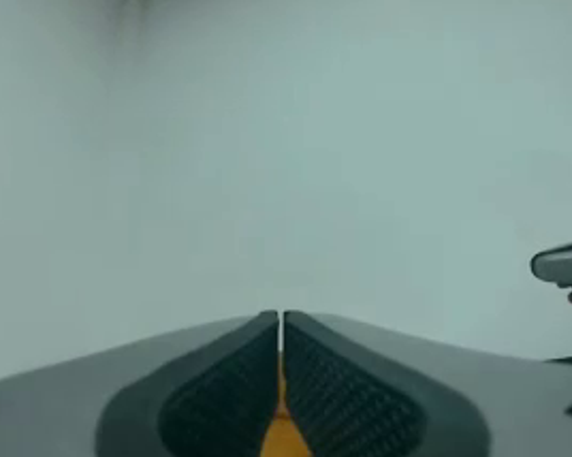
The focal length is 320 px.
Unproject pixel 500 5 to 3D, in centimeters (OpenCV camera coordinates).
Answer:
(78.4, -74.7, 84.0)

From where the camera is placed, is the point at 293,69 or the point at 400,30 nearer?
the point at 400,30

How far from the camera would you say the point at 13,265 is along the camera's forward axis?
113.5 cm

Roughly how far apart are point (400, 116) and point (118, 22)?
1698 millimetres

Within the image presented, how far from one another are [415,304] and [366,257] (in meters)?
0.223

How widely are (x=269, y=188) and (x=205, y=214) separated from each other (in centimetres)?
31.7

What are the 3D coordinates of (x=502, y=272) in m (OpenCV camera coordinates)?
(0.671, 0.161, 0.923)

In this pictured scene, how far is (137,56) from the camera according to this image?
151.1cm

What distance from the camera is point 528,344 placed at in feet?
2.940

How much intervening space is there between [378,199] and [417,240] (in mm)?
183

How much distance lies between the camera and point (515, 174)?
0.889 m

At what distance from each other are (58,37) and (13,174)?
724 millimetres

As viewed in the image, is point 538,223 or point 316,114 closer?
point 538,223

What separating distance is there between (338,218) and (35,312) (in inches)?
53.16

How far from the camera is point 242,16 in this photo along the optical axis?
1253mm

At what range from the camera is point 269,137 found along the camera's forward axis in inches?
47.91

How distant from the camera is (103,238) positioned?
154.9 cm

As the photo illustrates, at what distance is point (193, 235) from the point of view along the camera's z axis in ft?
4.503

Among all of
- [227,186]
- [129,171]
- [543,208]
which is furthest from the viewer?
[129,171]

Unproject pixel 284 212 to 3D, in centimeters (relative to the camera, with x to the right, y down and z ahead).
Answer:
(-0.4, -5.9, 120.4)

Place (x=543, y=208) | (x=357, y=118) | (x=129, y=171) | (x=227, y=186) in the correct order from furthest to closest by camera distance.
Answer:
(x=129, y=171), (x=227, y=186), (x=357, y=118), (x=543, y=208)

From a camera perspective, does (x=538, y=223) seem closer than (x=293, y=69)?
Yes

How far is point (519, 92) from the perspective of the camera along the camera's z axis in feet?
2.812
